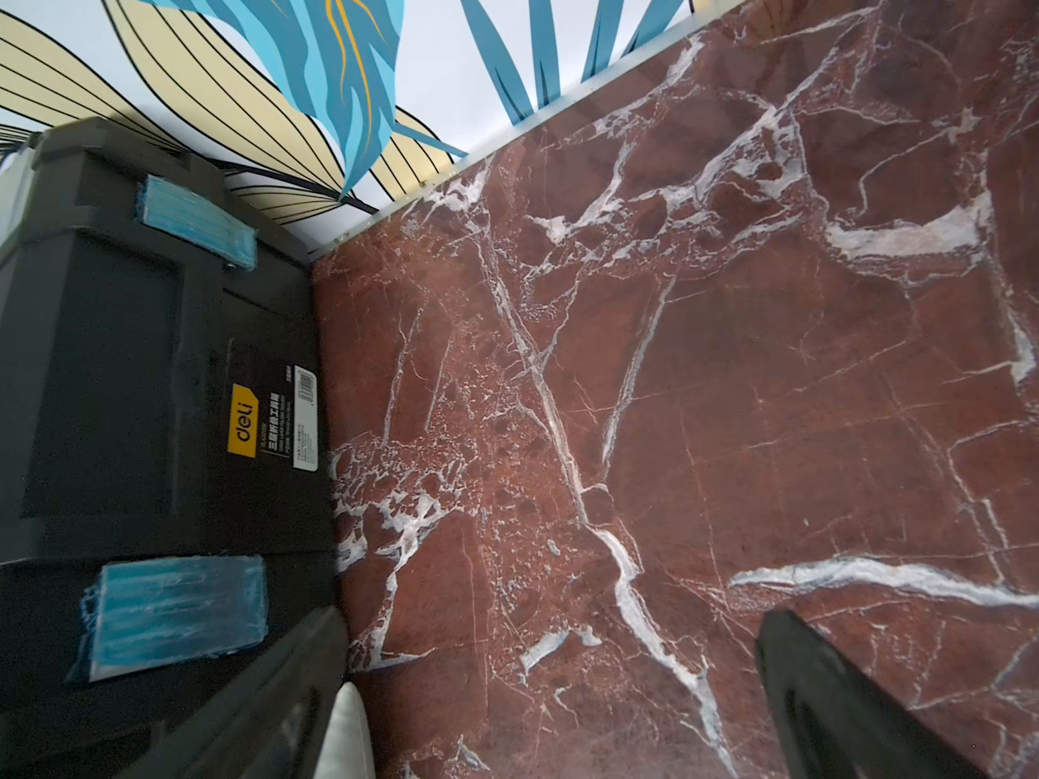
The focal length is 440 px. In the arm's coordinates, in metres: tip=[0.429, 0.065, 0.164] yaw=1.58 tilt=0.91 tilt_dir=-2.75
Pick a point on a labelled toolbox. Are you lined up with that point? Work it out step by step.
Labelled toolbox: at (132, 423)
Going straight down, the gripper lands at: (679, 590)
Error right in the picture ≈ -0.263 m
Error up in the picture ≈ 0.077 m
Picture right, in the arm's axes = (cos(yaw), sin(yaw)) = (cos(1.58), sin(1.58)) = (-0.009, 1.000)
Picture up, in the arm's axes = (-sin(yaw), cos(yaw)) = (-1.000, -0.009)
Move = error right * picture right + error up * picture up = -0.263 * (-0.009, 1.000) + 0.077 * (-1.000, -0.009) = (-0.075, -0.264) m
Target = tip + move = (0.429, 0.065) + (-0.075, -0.264) = (0.354, -0.199) m
Length of the move = sqrt((-0.075)^2 + (-0.264)^2) = 0.274 m
Lined up (within 0.02 m)? 0.274 >= 0.02, so no
